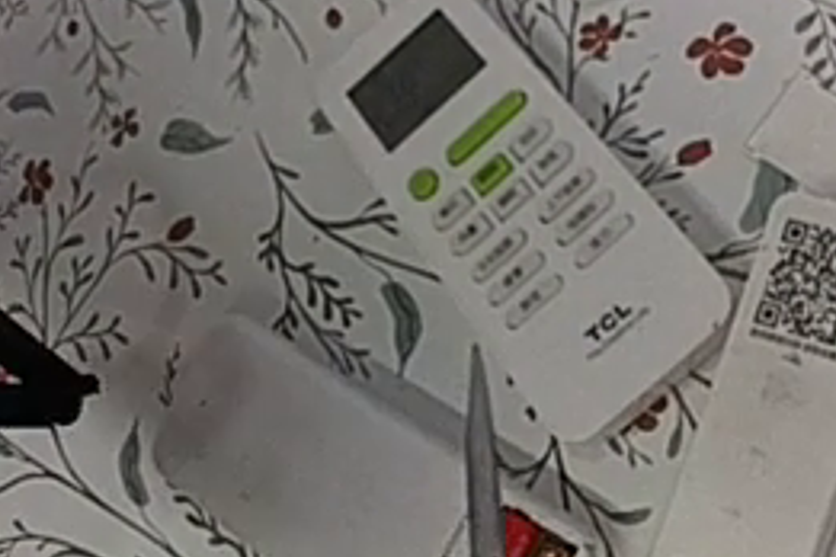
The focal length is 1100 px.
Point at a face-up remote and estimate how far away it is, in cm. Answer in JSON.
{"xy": [562, 260], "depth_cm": 26.9}
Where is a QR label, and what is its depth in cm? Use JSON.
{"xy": [818, 296], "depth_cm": 23.3}
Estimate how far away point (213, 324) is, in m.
0.328
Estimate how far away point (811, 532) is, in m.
0.217
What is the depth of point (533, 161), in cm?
28.2
